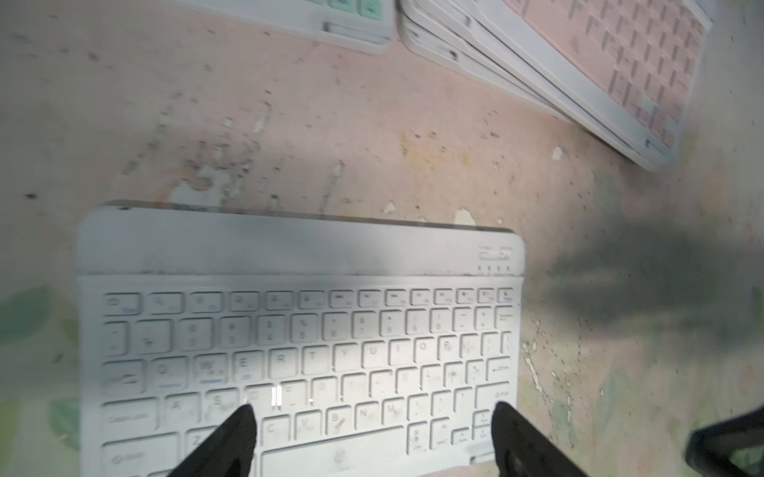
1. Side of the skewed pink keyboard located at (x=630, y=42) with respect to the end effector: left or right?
Hmm, right.
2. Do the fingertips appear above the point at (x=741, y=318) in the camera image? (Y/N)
N.
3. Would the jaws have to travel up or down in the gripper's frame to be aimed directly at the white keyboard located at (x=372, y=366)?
To aim directly at the white keyboard located at (x=372, y=366), the end effector must shift, in its own frame, down.
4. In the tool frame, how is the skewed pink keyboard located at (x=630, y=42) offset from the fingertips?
Move 17.7 cm right, 12.4 cm up and 16.5 cm forward.
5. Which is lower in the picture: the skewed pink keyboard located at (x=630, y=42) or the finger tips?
The finger tips are lower in the picture.
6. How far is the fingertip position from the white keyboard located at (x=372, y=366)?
Around 6.8 cm, I'd say.
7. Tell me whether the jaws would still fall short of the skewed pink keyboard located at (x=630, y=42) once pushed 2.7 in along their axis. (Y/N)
Y.
